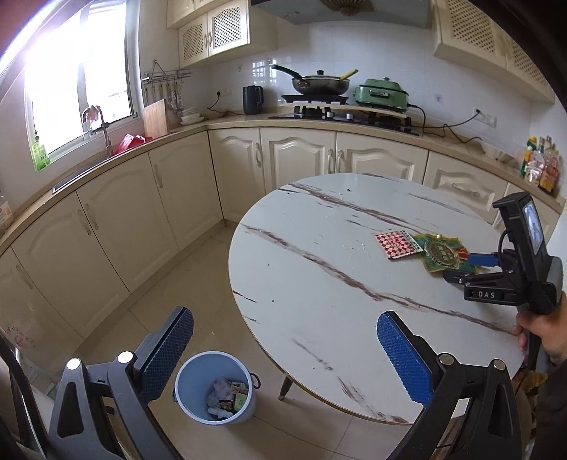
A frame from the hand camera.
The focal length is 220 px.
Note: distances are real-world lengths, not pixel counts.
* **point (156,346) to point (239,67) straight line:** 207.5 centimeters
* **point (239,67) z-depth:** 140.3 centimeters
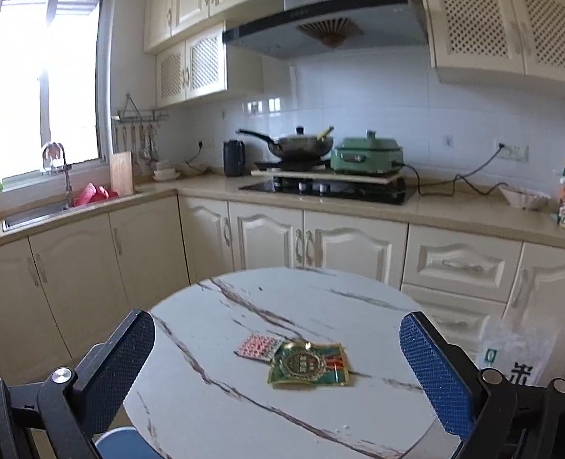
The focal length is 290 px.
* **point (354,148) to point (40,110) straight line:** 190.8 centimeters
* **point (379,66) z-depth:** 132.1 centimeters
